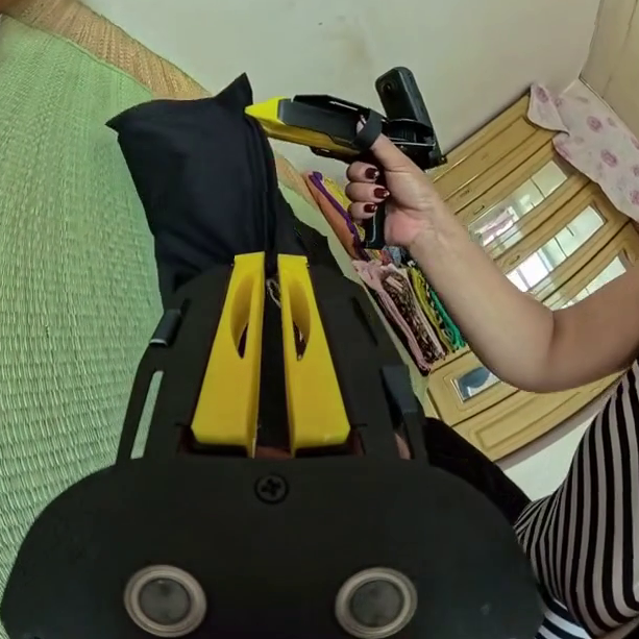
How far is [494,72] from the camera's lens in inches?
42.92

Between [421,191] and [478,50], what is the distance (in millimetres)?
1436

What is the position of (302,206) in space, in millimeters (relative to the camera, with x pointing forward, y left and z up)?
(828, 44, 332)

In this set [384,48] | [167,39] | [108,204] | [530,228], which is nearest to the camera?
[108,204]

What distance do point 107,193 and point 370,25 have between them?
98.9cm

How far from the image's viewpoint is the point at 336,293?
104mm

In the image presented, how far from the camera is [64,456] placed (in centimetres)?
9.7

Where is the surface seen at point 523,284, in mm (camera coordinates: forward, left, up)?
(1616, -1288, 166)

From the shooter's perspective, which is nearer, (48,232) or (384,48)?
(48,232)

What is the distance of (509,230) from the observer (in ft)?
5.280

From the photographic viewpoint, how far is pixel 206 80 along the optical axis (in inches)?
23.11

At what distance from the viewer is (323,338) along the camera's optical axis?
8.9cm

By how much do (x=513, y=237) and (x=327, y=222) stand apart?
133.4 centimetres

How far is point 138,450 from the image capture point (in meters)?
0.060

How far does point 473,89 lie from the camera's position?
1.172 metres

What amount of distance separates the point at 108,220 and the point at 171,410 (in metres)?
0.205

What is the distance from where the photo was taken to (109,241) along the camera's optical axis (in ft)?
0.593

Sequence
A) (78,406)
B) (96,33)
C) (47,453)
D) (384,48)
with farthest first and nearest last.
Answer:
1. (384,48)
2. (96,33)
3. (78,406)
4. (47,453)

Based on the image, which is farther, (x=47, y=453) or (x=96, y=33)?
(x=96, y=33)

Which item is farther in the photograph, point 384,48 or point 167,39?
point 384,48

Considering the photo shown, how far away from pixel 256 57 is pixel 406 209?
73.3 cm

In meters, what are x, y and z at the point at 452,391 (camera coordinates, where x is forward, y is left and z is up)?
(1.762, -0.840, -0.465)

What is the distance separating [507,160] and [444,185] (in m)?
0.473
